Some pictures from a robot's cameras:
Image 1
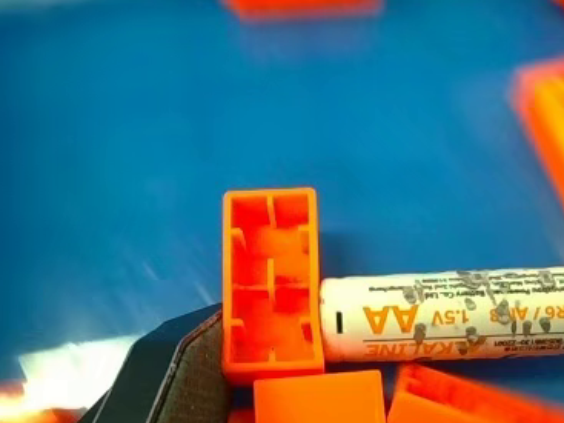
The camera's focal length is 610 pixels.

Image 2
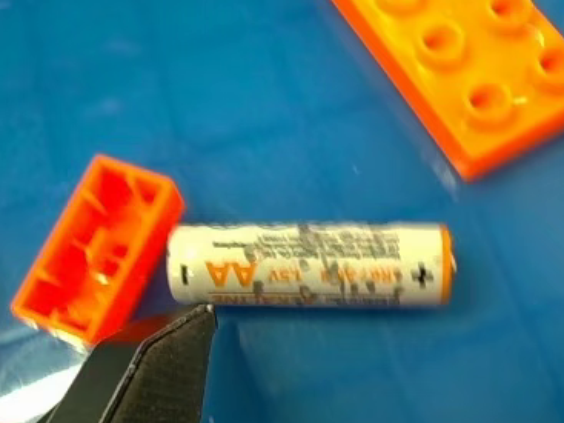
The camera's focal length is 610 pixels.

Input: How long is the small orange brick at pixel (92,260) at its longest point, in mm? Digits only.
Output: 33
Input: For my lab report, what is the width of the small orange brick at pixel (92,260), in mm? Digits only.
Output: 19
